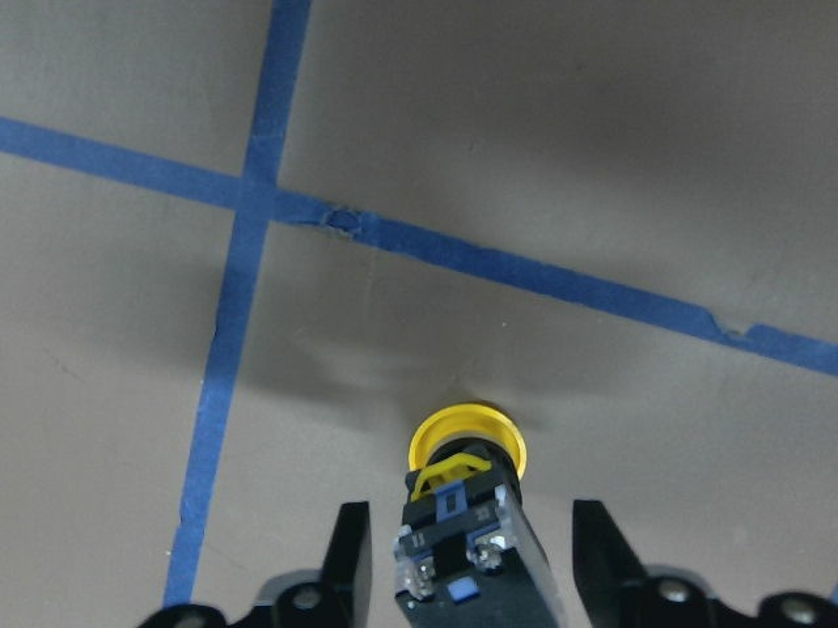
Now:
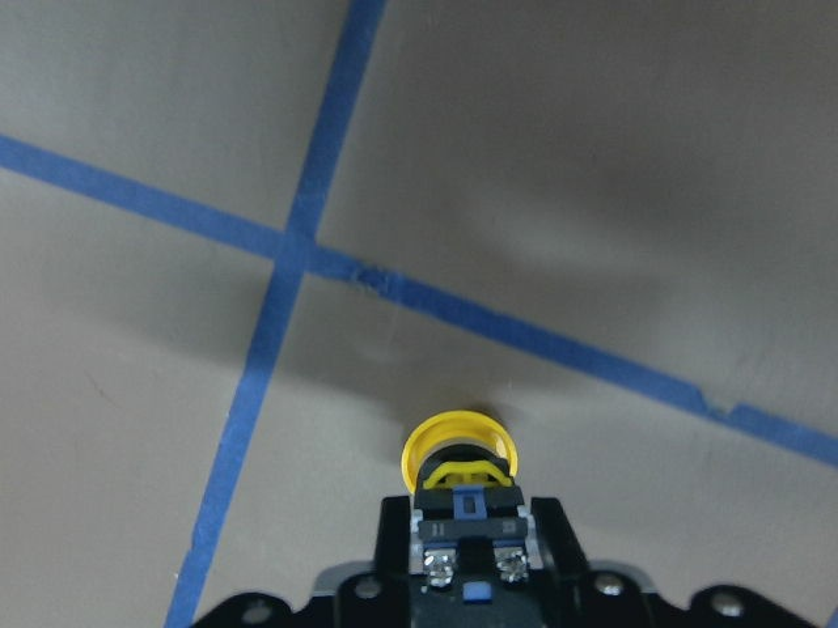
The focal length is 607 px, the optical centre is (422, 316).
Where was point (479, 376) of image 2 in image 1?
[470, 319]
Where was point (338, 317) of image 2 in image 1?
[311, 267]
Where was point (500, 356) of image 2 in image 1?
[491, 295]
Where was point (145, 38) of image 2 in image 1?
out of view
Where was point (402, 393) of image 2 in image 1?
[389, 344]
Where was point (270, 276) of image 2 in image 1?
[232, 229]
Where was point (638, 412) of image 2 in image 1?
[645, 344]
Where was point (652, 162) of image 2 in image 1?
[644, 63]
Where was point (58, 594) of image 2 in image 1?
[51, 584]
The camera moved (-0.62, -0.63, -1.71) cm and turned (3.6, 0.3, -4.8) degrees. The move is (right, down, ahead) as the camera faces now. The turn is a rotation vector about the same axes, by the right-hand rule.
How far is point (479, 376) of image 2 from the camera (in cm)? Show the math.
Match in image 1: (470, 319)
Lens distortion: small
Corrected for the turn = (470, 319) rotated by (-3.6, -0.3, 4.8) degrees = (465, 361)
Shift in y = 361 - 376 = -15 px
Pixels from centre = 361 - 316 = 45 px
Depth = (focal length * move down - pixels from centre * move ahead) / shift = (607 * (-0.63) - 45 * (-1.71)) / (-15) = (-382.41 - (-76.95)) / (-15) = -305.46 / (-15) = 20.4 cm
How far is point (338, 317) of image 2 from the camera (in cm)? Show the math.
Match in image 1: (311, 267)
Lens distortion: small
Corrected for the turn = (311, 267) rotated by (-3.6, -0.3, 4.8) degrees = (311, 296)
Shift in x = 311 - 338 = -27 px
Pixels from centre = 311 - 422 = -111 px
Depth = (focal length * move right - pixels from centre * move ahead) / shift = (607 * (-0.62) - (-111) * (-1.71)) / (-27) = (-376.34 - 189.81) / (-27) = -566.15 / (-27) = 21.0 cm
